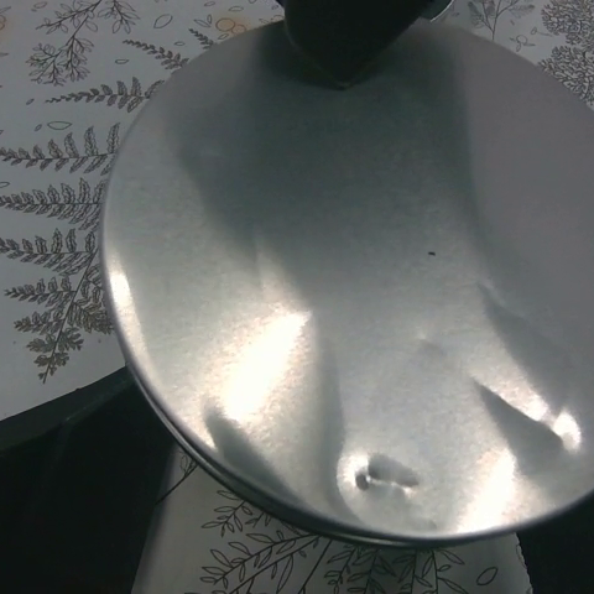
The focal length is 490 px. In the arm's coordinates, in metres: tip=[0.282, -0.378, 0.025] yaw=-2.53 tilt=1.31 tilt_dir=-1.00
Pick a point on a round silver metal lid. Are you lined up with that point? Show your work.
Round silver metal lid: pixel (396, 291)
Spot straight below the gripper: (328, 360)
Offset right in the picture: about -0.003 m
Offset up in the picture: about -0.019 m (measured in the arm's xy plane; from this camera angle, the point appears above the landing spot)
Picture right, in the arm's axes = (cos(yaw), sin(yaw)) = (cos(-2.53), sin(-2.53)) = (-0.819, -0.574)
Picture up, in the arm's axes = (-sin(yaw), cos(yaw)) = (0.574, -0.819)
Move = offset right * picture right + offset up * picture up = -0.003 * (-0.819, -0.574) + (-0.019) * (0.574, -0.819) = (-0.008, 0.017) m
Goal = tip + move = (0.282, -0.378) + (-0.008, 0.017) = (0.274, -0.361) m
Distance to move = sqrt((-0.008)^2 + 0.017^2) = 0.019 m
Lined up (within 0.02 m)? 0.019 < 0.02, so yes
